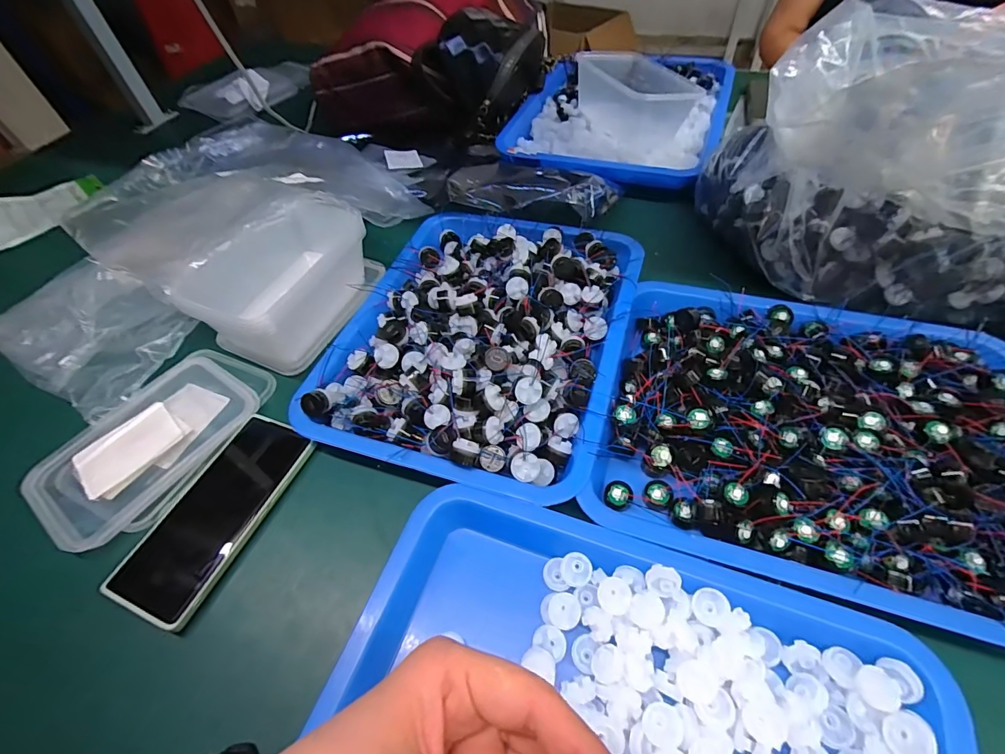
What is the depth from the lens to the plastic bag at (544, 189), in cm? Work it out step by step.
Edge pixels: (446, 180), (613, 205)
Physical size across the view ≈ 20.9 cm
Apparent size = sqrt((613 - 446)^2 + (205 - 180)^2) = 169 px
Focal length ≈ 450 px
Distance from the camera = focal length * physical size / apparent size = 450 * 20.9 / 169 = 55.7 cm
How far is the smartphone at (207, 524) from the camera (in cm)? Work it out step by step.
Edge pixels: (280, 422), (134, 614)
Physical size across the view ≈ 19.2 cm
Apparent size = sqrt((280 - 134)^2 + (614 - 422)^2) = 241 px
Distance from the camera = focal length * physical size / apparent size = 450 * 19.2 / 241 = 35.9 cm
